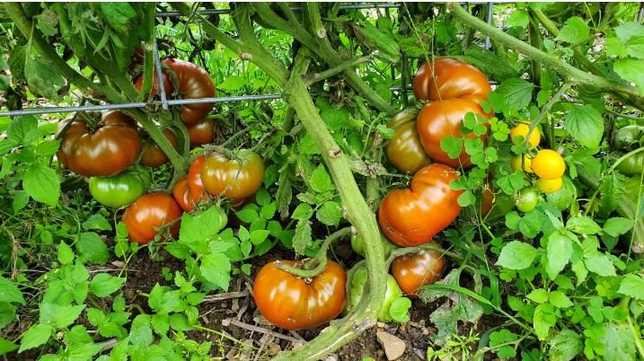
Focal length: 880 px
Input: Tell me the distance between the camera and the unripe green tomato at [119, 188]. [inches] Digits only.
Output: 38.0
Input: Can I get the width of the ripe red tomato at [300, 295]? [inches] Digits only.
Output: 3.6
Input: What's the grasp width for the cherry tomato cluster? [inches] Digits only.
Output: 2.0
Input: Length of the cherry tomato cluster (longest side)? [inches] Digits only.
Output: 3.0
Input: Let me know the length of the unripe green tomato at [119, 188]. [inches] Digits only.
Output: 2.6
